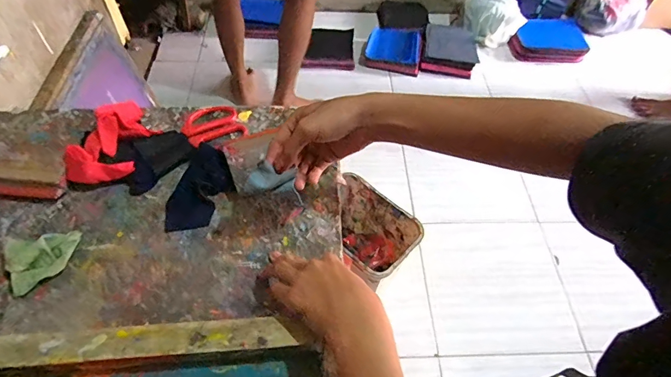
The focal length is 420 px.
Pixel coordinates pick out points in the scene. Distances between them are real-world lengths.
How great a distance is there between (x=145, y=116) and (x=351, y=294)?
45.6 cm

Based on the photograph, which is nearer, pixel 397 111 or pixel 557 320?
pixel 397 111

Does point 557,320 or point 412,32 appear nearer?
point 557,320

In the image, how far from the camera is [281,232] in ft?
1.747

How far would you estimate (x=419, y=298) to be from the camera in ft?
3.909

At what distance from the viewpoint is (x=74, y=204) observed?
0.547 meters

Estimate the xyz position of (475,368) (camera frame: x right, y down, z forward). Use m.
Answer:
(0.363, 0.468, 1.083)

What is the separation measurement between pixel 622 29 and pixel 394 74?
48.85 inches

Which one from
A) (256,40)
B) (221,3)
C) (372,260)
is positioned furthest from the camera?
(256,40)

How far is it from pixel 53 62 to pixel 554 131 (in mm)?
936

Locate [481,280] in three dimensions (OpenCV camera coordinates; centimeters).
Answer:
(43.6, 27.4, 124.6)

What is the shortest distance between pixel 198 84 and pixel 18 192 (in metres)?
1.264

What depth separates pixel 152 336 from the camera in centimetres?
41.0

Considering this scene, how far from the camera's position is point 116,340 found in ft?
1.336

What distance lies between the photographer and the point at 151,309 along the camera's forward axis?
0.469m

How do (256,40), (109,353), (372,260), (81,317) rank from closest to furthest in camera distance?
(109,353) < (81,317) < (372,260) < (256,40)

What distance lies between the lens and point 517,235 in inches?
51.46

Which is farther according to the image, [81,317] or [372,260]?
[372,260]

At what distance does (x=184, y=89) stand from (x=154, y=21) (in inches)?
14.84

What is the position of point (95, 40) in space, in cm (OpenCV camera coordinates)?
(-54.3, -33.6, 94.6)

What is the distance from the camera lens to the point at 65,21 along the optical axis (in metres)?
0.910

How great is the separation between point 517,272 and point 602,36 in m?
1.449

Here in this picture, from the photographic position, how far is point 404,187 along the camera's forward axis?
1375mm
